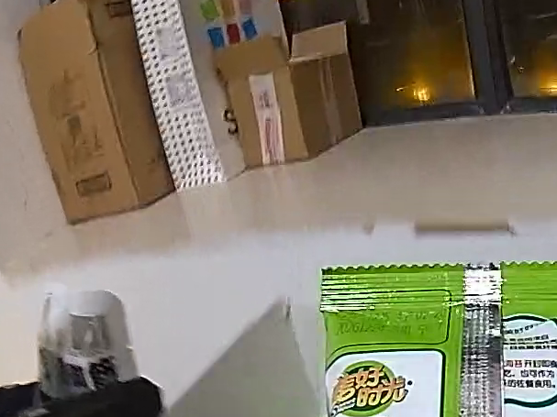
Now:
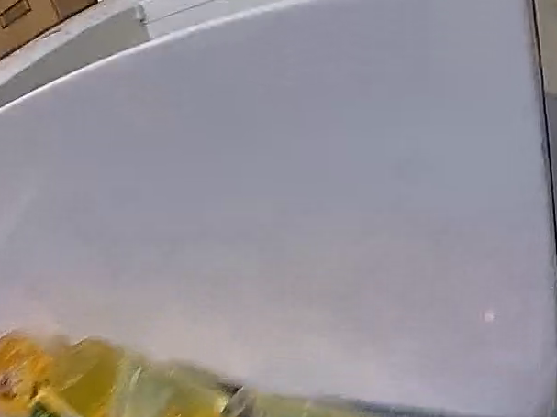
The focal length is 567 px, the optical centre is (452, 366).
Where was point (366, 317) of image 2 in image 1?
out of view
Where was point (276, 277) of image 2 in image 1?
out of view
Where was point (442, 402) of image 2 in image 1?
out of view
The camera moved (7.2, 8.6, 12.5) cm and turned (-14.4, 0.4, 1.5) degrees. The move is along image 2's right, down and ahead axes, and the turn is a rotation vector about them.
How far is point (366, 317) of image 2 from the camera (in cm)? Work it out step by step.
In image 1: out of view, so can't triangulate
Depth ≈ 13.9 cm
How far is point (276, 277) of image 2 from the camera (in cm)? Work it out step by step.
In image 1: out of view, so can't triangulate
Depth ≈ 13.5 cm
